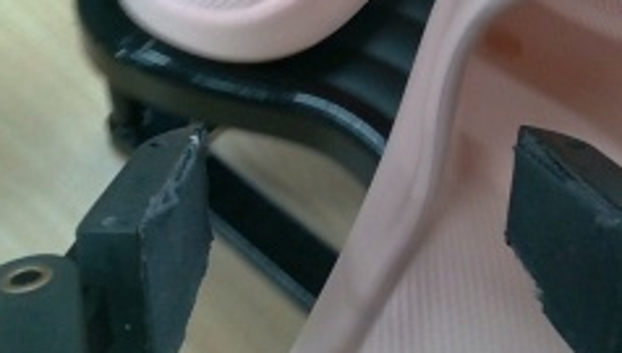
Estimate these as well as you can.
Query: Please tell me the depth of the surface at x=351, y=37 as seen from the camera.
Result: I'd estimate 19.1 centimetres.
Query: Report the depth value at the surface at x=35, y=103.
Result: I'd estimate 30.5 centimetres.
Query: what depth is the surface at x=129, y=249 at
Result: Close to 7.0 centimetres.
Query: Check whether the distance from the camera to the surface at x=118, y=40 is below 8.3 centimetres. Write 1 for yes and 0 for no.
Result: 0
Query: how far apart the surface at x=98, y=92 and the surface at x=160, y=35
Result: Somewhere around 15.6 centimetres.
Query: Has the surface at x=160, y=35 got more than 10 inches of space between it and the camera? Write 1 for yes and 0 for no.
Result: 0
